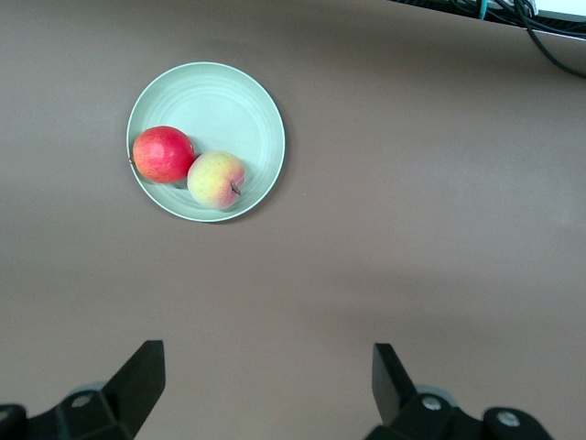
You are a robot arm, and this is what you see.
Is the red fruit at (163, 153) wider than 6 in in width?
no
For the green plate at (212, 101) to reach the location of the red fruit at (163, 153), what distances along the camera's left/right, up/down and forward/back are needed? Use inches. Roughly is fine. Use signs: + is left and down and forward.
2, 4, -2
